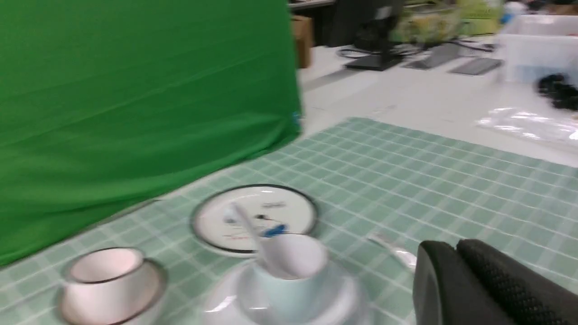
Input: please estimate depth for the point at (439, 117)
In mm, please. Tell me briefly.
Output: Estimated at 1038mm.
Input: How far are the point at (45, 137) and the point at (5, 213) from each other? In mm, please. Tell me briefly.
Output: Just about 115mm.
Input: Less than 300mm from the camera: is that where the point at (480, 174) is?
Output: No.
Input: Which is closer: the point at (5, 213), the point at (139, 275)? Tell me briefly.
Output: Looks like the point at (139, 275).
